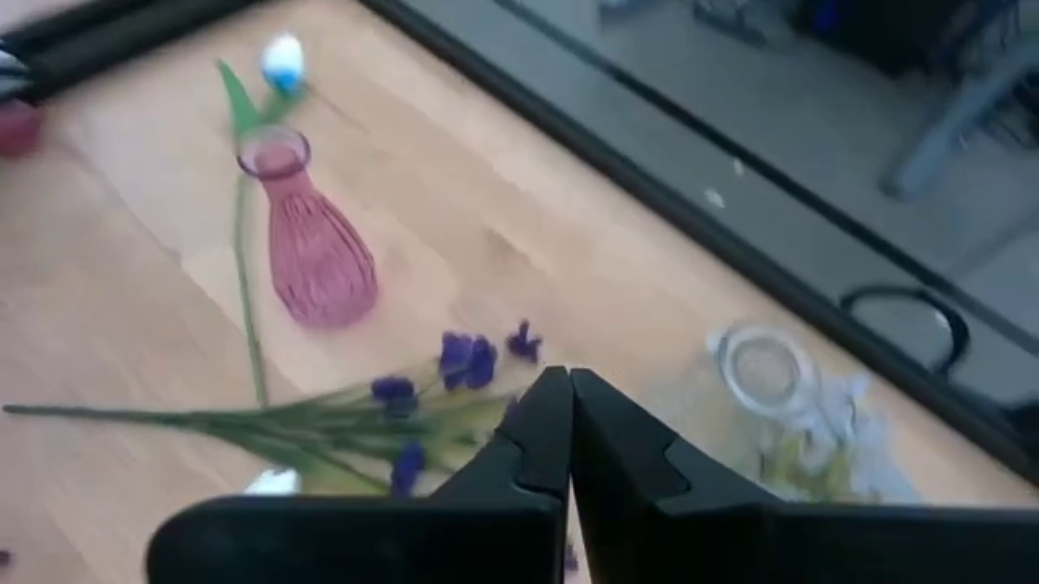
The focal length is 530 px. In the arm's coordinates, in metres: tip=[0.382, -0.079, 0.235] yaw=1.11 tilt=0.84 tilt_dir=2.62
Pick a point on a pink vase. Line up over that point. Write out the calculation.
Pink vase: pixel (322, 266)
Where the gripper would land: (514, 507)
Offset right in the picture: about -0.125 m
Offset up in the picture: about 0.132 m
Picture right, in the arm's axes = (cos(yaw), sin(yaw)) = (cos(1.11), sin(1.11)) = (0.445, 0.896)
Picture up, in the arm's axes = (-sin(yaw), cos(yaw)) = (-0.896, 0.445)
Move = offset right * picture right + offset up * picture up = -0.125 * (0.445, 0.896) + 0.132 * (-0.896, 0.445) = (-0.174, -0.053) m
Goal = tip + move = (0.382, -0.079) + (-0.174, -0.053) = (0.208, -0.132) m
Length of the move = sqrt((-0.174)^2 + (-0.053)^2) = 0.182 m
Lined up already (within 0.02 m)? 0.182 >= 0.02, so no
